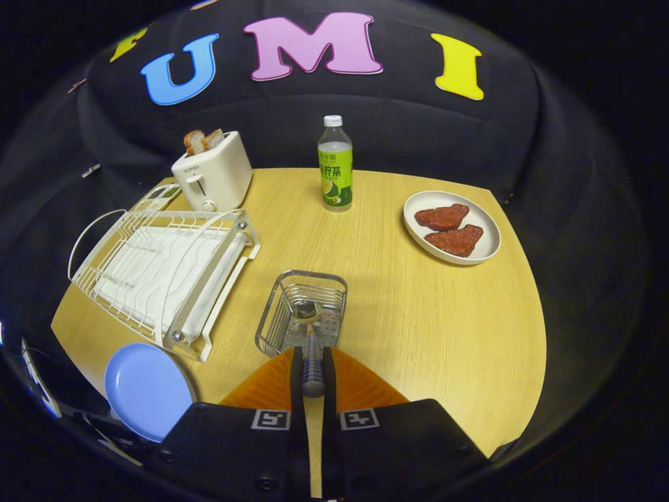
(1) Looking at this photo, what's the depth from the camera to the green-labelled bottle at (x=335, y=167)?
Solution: 14.0 in.
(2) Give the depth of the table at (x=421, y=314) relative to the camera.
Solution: 10.9 in.
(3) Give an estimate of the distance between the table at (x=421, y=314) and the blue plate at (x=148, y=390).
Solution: 16.2 in.
